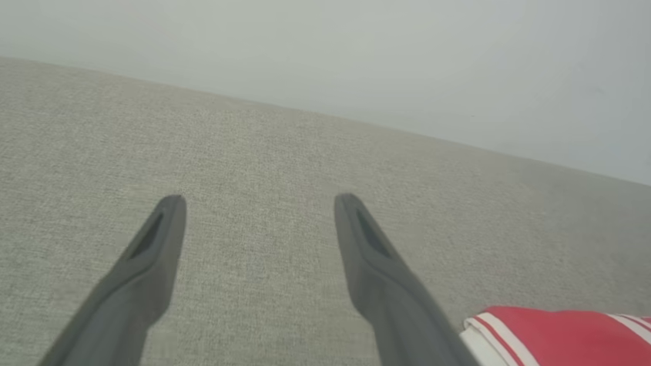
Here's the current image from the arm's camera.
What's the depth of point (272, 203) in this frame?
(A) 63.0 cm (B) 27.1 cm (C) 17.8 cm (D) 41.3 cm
(B) 27.1 cm
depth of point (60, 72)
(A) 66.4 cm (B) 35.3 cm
(B) 35.3 cm
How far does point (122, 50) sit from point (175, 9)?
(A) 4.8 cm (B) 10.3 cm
(B) 10.3 cm
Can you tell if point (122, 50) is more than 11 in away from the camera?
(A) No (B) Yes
(B) Yes
